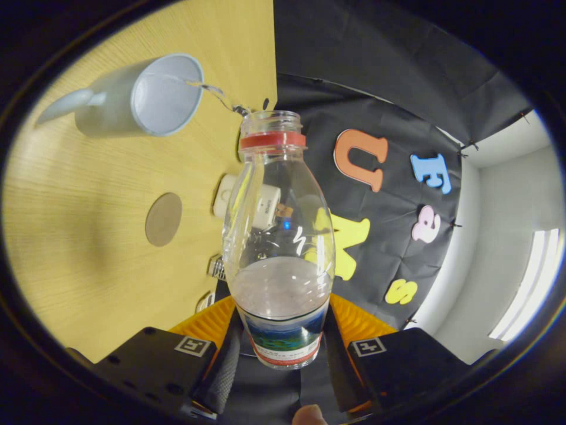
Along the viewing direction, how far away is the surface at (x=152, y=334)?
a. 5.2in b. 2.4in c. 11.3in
b.
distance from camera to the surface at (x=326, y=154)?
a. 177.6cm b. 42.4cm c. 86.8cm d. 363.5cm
c.
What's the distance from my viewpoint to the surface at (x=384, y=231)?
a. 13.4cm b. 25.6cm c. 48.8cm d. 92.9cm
d.
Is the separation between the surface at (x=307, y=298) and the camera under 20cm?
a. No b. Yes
b.
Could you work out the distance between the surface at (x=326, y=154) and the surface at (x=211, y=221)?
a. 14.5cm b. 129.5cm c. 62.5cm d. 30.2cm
c.
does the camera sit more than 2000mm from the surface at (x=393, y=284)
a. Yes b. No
b.
